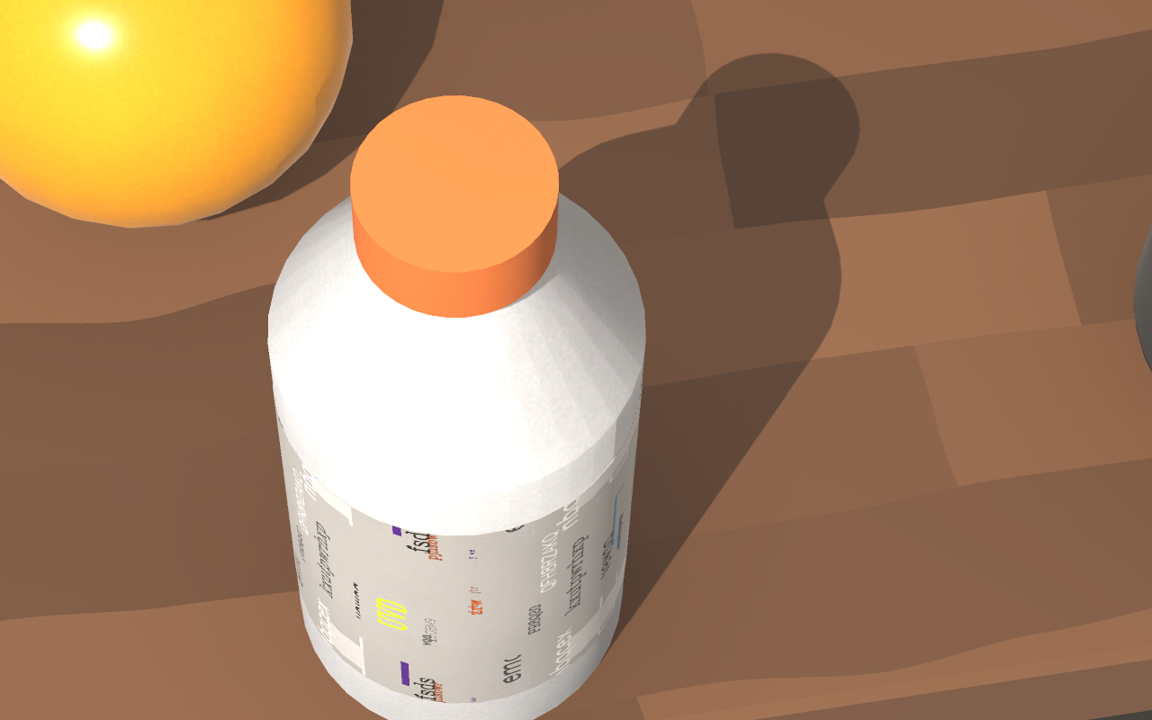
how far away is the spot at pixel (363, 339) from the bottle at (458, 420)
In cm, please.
1.9 cm
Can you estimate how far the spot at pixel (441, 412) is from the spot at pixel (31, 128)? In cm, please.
12.9 cm
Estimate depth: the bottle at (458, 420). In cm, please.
46.0 cm
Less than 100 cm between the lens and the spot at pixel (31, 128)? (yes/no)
yes
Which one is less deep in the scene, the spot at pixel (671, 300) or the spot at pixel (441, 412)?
the spot at pixel (441, 412)
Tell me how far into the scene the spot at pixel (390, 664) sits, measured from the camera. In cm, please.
52.8 cm
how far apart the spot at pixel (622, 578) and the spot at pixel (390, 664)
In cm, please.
4.5 cm
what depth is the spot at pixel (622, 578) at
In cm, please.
54.5 cm
